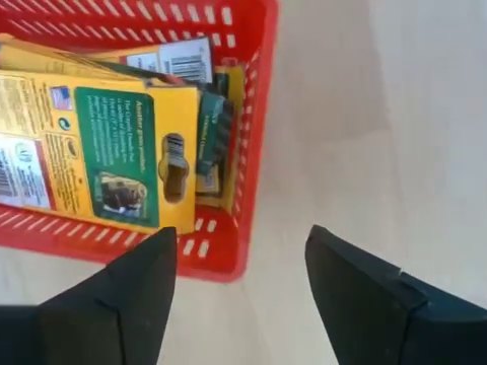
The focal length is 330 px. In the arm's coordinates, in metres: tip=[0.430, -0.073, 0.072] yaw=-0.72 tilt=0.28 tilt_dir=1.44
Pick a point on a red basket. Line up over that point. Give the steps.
Red basket: pixel (81, 15)
Going straight down, the gripper lands at: (250, 203)
Offset right in the picture ≈ -0.086 m
Offset up in the picture ≈ 0.100 m
Picture right, in the arm's axes = (cos(yaw), sin(yaw)) = (cos(-0.72), sin(-0.72)) = (0.752, -0.659)
Picture up, in the arm's axes = (-sin(yaw), cos(yaw)) = (0.659, 0.752)
Move = offset right × picture right + offset up × picture up = -0.086 × (0.752, -0.659) + 0.100 × (0.659, 0.752) = (0.001, 0.132) m
Goal = tip + move = (0.430, -0.073) + (0.001, 0.132) = (0.431, 0.059) m
Distance to move = √(0.001² + 0.132²) = 0.132 m
Lined up to begin with (within 0.02 m)? 0.132 ≥ 0.02, so no
